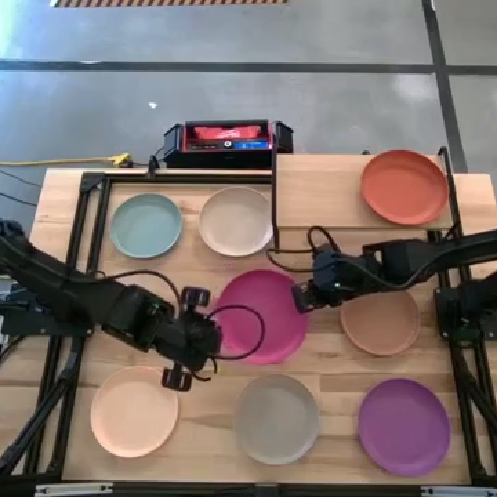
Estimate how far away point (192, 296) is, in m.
0.788
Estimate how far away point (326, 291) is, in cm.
82.6
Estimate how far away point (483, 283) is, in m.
0.873
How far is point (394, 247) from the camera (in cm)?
71.4
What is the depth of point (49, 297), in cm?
86.8
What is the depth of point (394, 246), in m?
0.715
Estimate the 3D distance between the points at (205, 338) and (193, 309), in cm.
14.1
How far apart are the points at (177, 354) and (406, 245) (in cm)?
39.7
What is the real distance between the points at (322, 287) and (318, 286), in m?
0.008
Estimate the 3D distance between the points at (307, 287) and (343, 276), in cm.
10.7
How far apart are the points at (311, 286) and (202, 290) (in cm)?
19.9
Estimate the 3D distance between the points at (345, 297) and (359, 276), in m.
0.083
